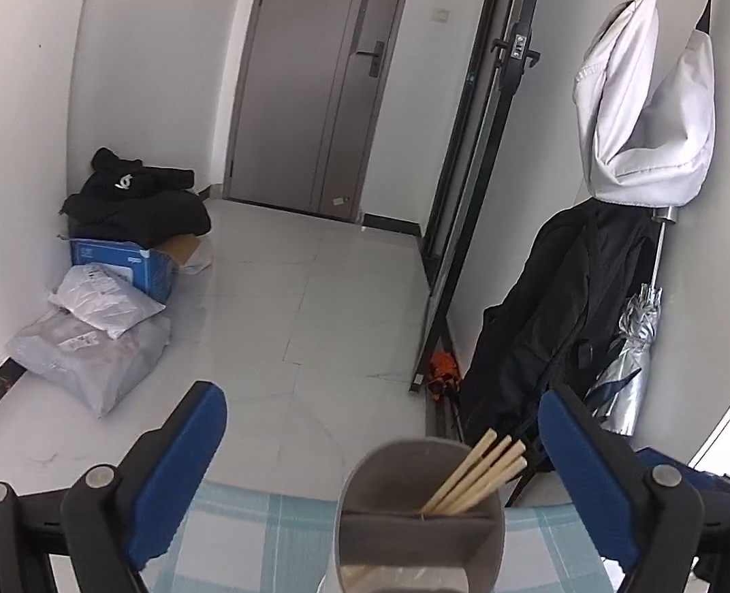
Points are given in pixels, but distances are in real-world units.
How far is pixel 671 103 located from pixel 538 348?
0.360m

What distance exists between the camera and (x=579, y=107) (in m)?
0.403

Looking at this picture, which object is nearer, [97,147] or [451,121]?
[97,147]

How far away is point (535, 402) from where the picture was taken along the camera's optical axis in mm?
532

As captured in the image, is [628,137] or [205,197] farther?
[205,197]

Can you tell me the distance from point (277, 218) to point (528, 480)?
198.9 cm

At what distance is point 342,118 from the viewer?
2.239 m

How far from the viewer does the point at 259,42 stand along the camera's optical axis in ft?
6.630

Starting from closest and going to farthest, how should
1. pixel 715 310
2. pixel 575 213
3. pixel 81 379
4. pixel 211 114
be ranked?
pixel 715 310, pixel 575 213, pixel 81 379, pixel 211 114

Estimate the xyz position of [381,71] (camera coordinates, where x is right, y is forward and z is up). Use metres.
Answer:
(0.085, 2.102, 1.245)

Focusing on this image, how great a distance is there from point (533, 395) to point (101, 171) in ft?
4.288

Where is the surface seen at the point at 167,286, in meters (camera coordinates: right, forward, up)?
(-0.665, 1.305, 0.029)

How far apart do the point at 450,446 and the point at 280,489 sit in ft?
2.320

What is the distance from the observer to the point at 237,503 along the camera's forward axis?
364 mm

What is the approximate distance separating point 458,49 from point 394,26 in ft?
1.245

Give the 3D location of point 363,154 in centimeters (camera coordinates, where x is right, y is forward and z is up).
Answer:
(-1.3, 233.4, 81.9)

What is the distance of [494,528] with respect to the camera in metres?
0.240

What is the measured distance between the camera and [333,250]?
2092mm

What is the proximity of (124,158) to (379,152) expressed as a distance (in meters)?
1.440

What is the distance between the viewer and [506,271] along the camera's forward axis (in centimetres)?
103.7

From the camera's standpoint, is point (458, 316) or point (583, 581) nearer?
point (583, 581)

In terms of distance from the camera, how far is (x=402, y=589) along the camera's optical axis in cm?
22.0

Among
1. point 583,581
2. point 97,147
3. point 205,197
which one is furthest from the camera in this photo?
point 205,197
